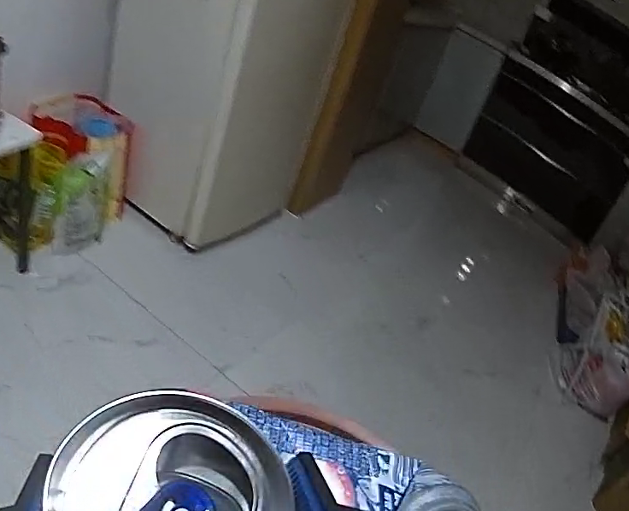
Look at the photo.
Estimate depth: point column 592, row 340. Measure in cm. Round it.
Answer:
172 centimeters
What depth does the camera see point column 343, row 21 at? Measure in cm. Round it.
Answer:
150 centimeters
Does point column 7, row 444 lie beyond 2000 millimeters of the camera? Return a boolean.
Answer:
false
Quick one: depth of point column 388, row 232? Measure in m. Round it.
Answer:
2.11 meters
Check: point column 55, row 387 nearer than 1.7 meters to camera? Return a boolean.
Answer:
true
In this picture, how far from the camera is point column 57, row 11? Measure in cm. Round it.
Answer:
132 centimeters
